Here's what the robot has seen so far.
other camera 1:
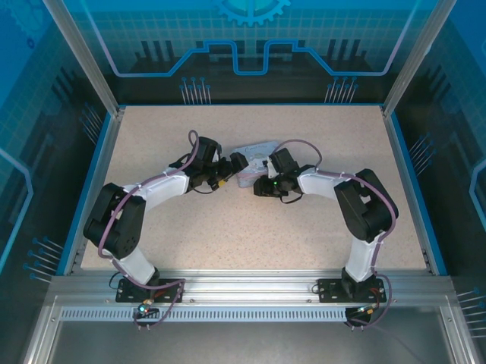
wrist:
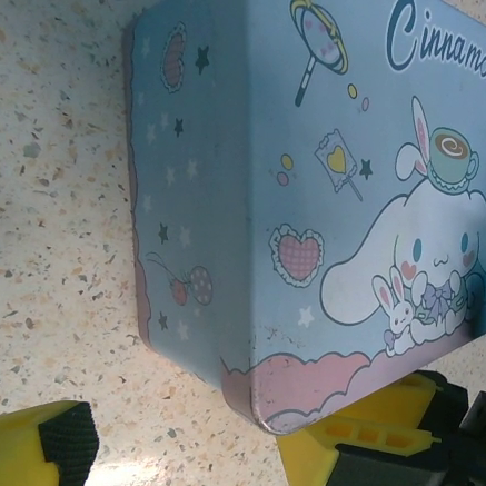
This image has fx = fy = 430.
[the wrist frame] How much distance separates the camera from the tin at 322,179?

4.5 inches

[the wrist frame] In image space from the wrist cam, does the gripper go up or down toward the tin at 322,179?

up

